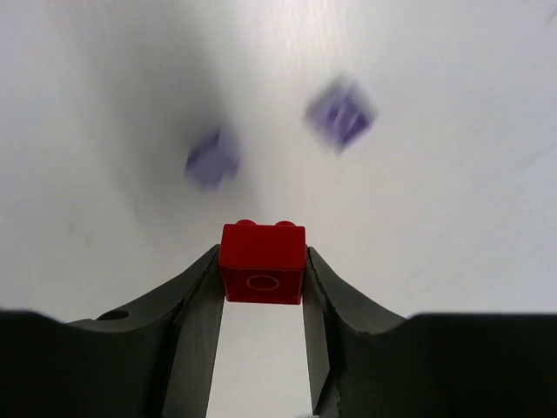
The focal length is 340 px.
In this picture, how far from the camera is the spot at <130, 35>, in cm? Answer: Maybe 20.9 centimeters.
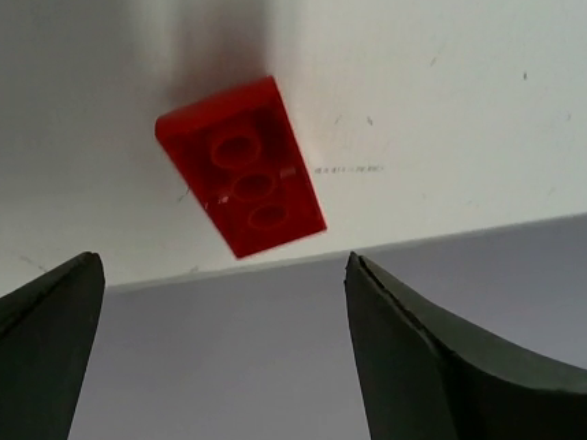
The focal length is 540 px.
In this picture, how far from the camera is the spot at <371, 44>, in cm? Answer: Maybe 14.9 centimeters.
